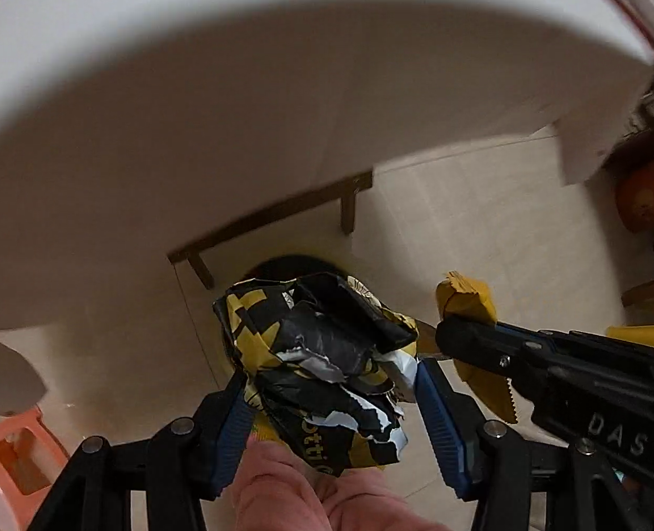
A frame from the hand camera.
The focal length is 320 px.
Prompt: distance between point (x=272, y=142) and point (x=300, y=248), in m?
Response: Looks like 0.583 m.

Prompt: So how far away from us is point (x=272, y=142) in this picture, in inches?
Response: It's roughly 4.9 in from the lens.

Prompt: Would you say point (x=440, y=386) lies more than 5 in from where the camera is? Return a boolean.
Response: False

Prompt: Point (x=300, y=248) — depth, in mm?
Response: Roughly 706 mm from the viewpoint.

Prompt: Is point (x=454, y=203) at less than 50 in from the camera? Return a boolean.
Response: True

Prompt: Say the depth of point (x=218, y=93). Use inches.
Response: Depth: 3.2 in.

